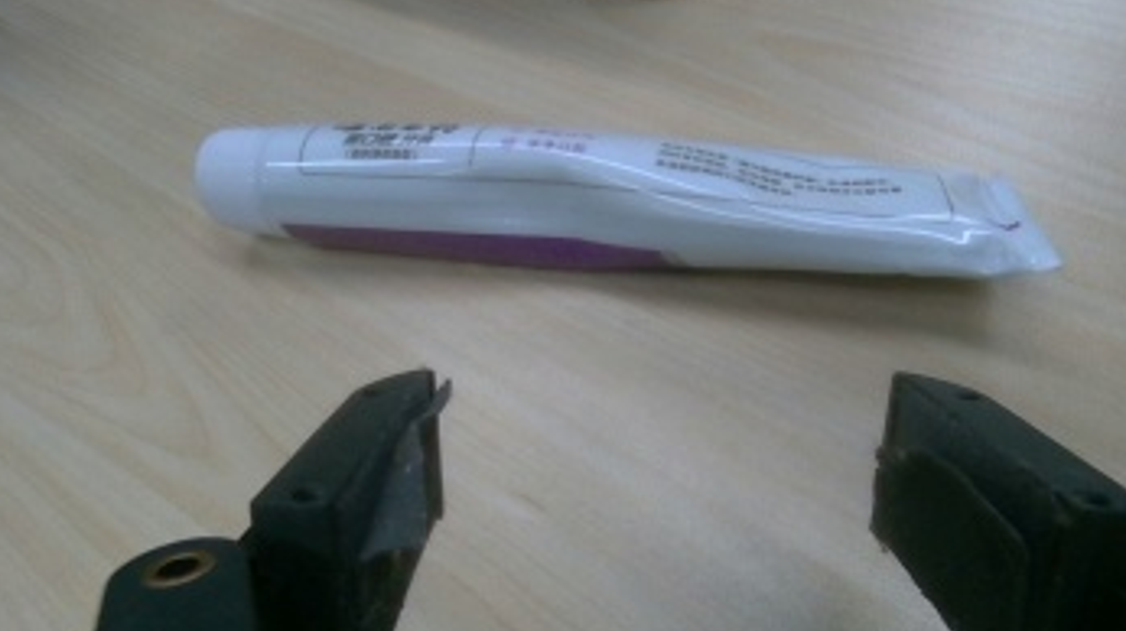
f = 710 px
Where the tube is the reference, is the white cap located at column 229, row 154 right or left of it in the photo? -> left
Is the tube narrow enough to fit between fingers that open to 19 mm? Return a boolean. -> false
